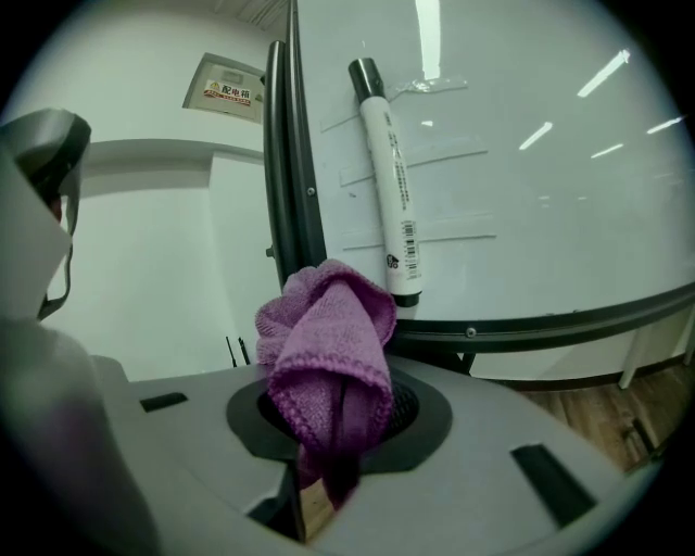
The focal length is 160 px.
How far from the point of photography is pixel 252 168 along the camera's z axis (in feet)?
2.39

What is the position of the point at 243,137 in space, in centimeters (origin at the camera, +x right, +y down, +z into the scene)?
(-51.0, -69.4, 62.0)

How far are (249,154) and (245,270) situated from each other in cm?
61.6

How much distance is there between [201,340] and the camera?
611mm

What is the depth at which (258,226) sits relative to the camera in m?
0.79

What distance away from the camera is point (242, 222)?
0.72 m

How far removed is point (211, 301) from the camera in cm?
67.0

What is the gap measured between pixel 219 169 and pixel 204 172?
11.2 cm

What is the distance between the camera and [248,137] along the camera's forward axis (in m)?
0.64

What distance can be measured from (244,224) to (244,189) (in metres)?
0.19

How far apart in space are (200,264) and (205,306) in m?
0.20

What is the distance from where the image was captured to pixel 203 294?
0.64 m

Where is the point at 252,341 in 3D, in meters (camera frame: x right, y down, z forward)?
(-0.474, 0.361, 0.756)

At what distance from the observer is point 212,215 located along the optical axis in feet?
2.10

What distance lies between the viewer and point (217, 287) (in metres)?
0.70

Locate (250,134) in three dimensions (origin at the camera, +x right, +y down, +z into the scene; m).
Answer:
(-0.494, -0.736, 0.645)
